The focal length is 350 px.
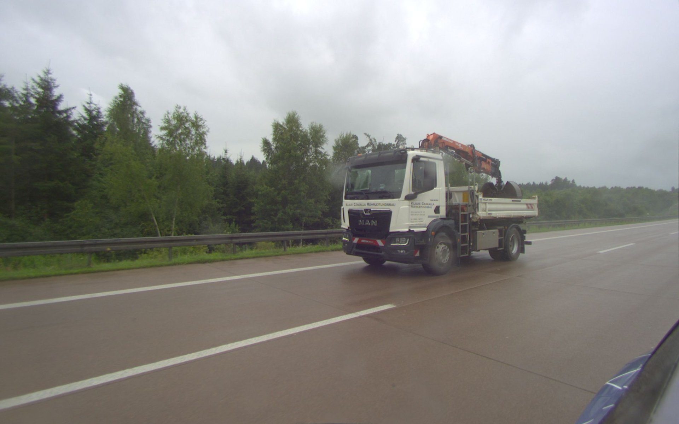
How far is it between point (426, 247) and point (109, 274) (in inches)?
297

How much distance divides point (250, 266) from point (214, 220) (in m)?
21.1

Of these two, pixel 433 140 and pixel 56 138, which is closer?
pixel 433 140

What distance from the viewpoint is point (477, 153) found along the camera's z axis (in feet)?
36.4

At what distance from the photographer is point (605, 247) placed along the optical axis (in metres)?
13.6

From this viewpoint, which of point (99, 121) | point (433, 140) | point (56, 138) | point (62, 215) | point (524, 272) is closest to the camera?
point (524, 272)

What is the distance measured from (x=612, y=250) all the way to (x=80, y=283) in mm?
16991

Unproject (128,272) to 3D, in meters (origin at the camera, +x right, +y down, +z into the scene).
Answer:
(-5.05, 1.51, 8.59)

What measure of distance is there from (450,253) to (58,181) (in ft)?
79.6

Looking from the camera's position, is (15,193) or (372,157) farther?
(15,193)

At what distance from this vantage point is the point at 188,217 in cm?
2591

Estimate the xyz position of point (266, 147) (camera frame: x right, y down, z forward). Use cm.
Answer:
(-652, -554, 3316)

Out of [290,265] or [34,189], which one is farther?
[34,189]

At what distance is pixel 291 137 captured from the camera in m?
32.8

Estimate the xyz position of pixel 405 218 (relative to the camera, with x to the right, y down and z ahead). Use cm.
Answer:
(161, 23, 803)

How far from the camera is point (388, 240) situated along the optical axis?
8.41 meters

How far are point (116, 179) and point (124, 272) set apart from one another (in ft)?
60.1

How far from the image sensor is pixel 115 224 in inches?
926

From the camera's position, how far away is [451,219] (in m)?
8.50

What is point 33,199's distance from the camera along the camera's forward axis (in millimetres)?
23789

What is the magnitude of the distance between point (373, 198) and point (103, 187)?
25.7 metres

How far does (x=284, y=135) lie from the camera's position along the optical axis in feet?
99.9

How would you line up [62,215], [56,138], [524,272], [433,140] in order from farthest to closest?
1. [62,215]
2. [56,138]
3. [433,140]
4. [524,272]
